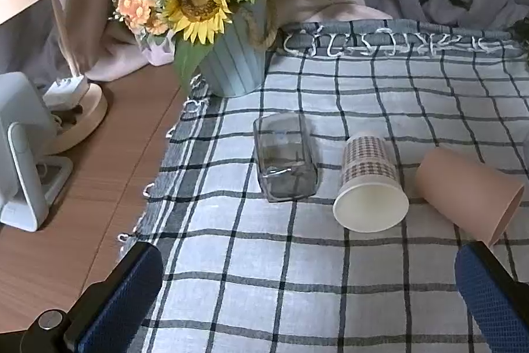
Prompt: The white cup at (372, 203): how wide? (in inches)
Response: 2.3 in

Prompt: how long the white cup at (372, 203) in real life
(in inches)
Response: 4.0 in

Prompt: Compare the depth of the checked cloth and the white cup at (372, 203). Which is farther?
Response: The white cup

